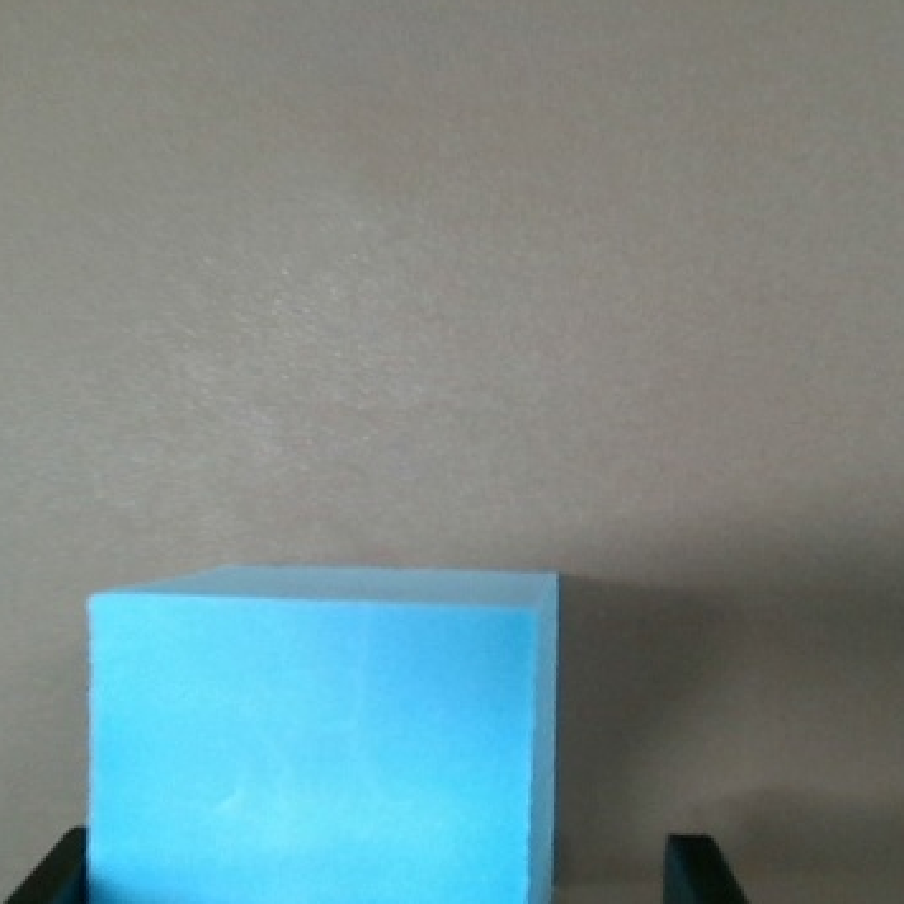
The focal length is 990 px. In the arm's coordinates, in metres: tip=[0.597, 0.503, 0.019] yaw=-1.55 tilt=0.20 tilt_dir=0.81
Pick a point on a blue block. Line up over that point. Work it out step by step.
Blue block: pixel (326, 740)
Going straight down, the gripper lands at: (401, 859)
Error right in the picture ≈ -0.002 m
Error up in the picture ≈ 0.027 m
Picture right, in the arm's axes = (cos(yaw), sin(yaw)) = (cos(-1.55), sin(-1.55)) = (0.021, -1.000)
Picture up, in the arm's axes = (-sin(yaw), cos(yaw)) = (1.000, 0.021)
Move = error right × picture right + error up × picture up = -0.002 × (0.021, -1.000) + 0.027 × (1.000, 0.021) = (0.027, 0.003) m
New position = tip + move = (0.597, 0.503) + (0.027, 0.003) = (0.624, 0.506) m
Length of the move = √(0.027² + 0.003²) = 0.027 m
Already lined up (within 0.02 m)? 0.027 ≥ 0.02, so no
